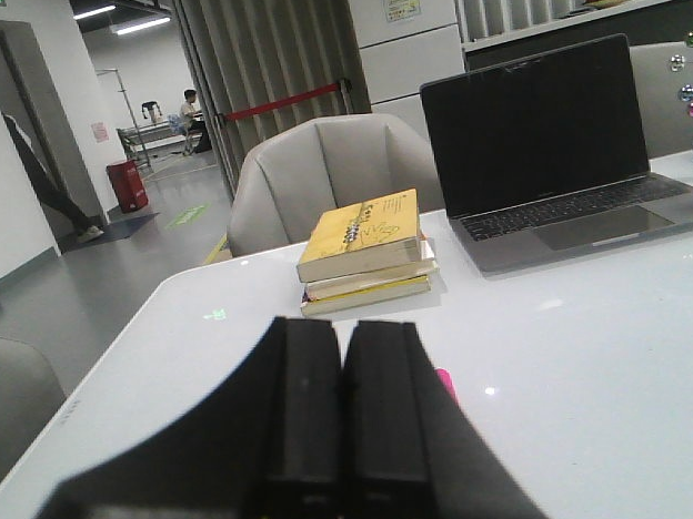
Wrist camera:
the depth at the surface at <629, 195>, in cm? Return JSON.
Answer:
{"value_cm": 73.2}
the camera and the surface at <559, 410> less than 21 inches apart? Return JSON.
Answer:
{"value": true}
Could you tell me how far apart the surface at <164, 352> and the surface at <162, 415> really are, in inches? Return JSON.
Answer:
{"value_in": 5.6}
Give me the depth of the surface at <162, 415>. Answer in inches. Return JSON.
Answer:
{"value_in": 20.7}
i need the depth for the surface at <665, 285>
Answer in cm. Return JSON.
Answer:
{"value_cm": 51.7}
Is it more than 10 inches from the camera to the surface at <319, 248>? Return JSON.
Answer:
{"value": true}
